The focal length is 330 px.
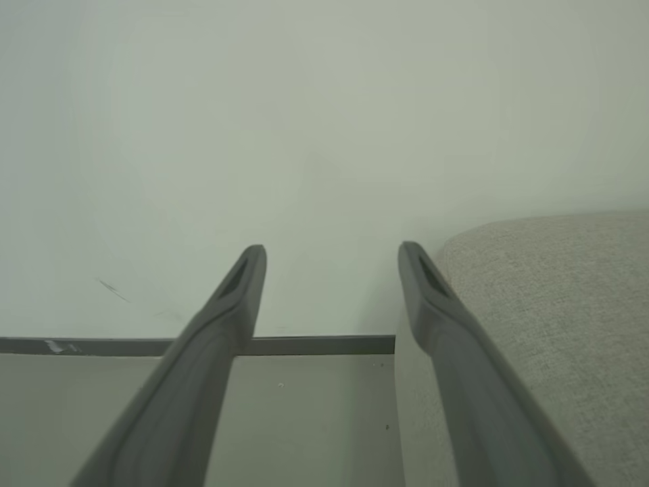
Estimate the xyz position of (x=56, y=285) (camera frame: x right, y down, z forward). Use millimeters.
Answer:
(-449, 71, 539)

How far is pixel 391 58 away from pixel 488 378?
0.329 meters

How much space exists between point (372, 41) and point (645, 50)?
25.2cm

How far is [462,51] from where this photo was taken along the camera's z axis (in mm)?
315

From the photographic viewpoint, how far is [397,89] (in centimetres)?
33.9

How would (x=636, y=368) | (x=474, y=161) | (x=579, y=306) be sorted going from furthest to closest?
(x=474, y=161), (x=579, y=306), (x=636, y=368)

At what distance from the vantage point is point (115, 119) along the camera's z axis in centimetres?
37.2

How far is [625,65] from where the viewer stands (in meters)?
0.311

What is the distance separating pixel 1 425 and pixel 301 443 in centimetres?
51.5

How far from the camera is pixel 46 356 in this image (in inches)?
25.30

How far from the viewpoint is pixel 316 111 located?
35.6 cm

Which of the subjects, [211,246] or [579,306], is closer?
[579,306]

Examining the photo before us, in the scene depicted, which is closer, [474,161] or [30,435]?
[474,161]

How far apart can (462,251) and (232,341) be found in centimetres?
24.5

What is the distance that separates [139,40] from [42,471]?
60.7 cm

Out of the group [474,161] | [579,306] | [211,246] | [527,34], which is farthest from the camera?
[211,246]

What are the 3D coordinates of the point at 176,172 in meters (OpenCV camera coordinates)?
(-0.183, -0.088, 0.407)

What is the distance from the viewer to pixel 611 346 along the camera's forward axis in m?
0.174

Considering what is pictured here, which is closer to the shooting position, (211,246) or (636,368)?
(636,368)

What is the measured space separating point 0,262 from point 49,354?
229 millimetres

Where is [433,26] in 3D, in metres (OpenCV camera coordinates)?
(0.100, -0.199, 0.306)

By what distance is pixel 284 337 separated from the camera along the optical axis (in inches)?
22.78

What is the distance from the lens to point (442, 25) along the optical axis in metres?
0.305
